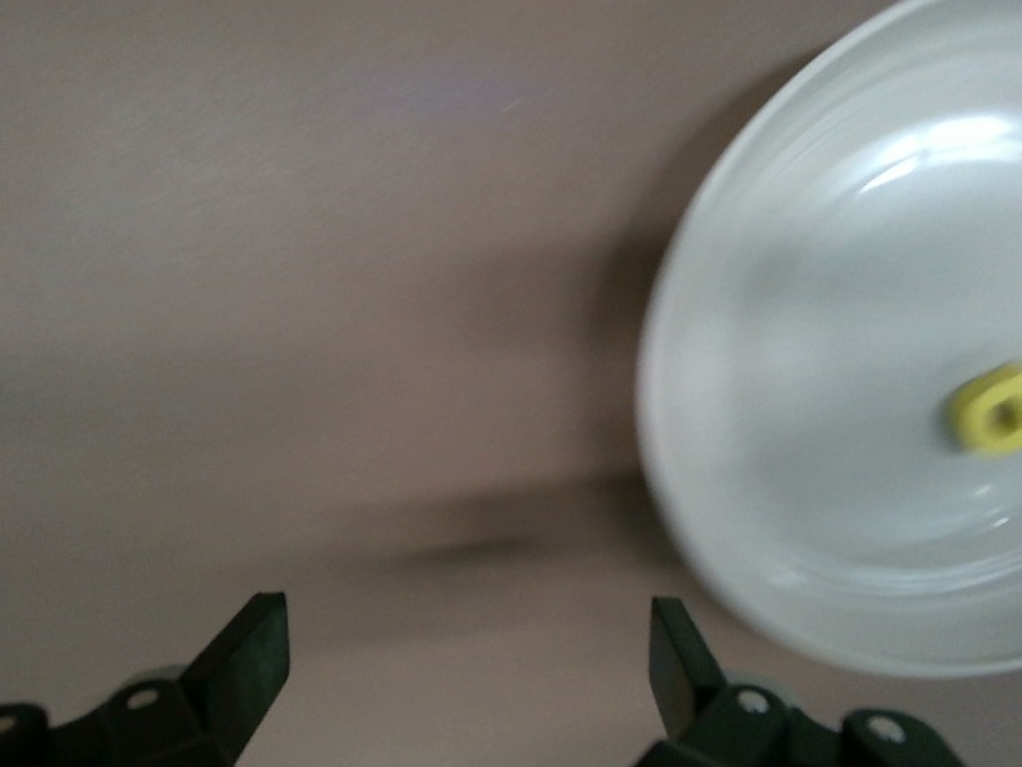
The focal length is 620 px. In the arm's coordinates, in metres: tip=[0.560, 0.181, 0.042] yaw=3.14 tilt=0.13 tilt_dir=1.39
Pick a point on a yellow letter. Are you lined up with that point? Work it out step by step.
Yellow letter: pixel (994, 406)
Where the gripper would land: (484, 529)
Error right in the image ≈ 0.158 m
Error up in the image ≈ 0.044 m
Image right, in the arm's axes = (cos(yaw), sin(yaw)) = (cos(3.14), sin(3.14)) = (-1.000, 0.002)
Image up, in the arm's axes = (-sin(yaw), cos(yaw)) = (-0.002, -1.000)
Move = error right * image right + error up * image up = 0.158 * (-1.000, 0.002) + 0.044 * (-0.002, -1.000) = (-0.158, -0.044) m
Goal = tip + move = (0.560, 0.181) + (-0.158, -0.044) = (0.402, 0.137) m
Length of the move = sqrt((-0.158)^2 + (-0.044)^2) = 0.164 m
Lined up (within 0.02 m)? 0.164 >= 0.02, so no
